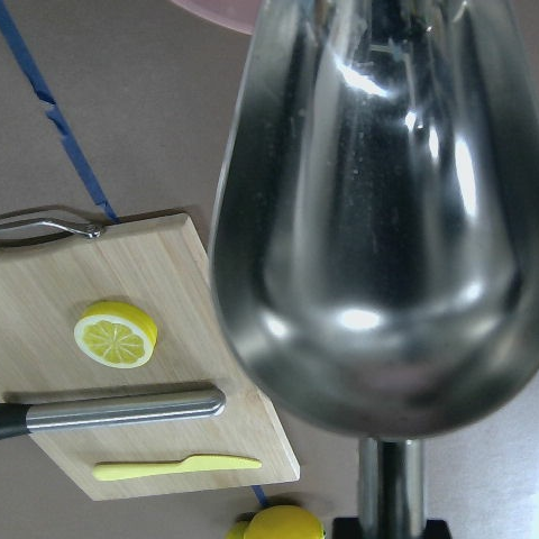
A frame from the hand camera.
The lemon slice located at (116,334): how wide? (in cm)
Answer: 5.7
Ranking the lemon slice located at (116,334) and the metal tube located at (391,465) by distance from the camera, which comes out farther?
Answer: lemon slice
Which one is closer to the lens, the wooden board or the yellow knife, in this image?
Answer: wooden board
